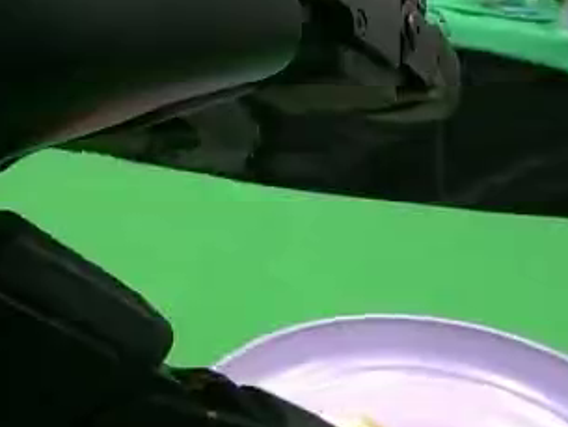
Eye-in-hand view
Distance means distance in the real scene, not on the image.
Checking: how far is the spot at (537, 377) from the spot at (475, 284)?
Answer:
about 128 mm
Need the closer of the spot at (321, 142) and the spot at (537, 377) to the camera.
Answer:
the spot at (537, 377)
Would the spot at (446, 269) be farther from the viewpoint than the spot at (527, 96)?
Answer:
no
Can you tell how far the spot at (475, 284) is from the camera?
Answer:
about 436 mm
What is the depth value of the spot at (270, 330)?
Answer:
about 365 mm
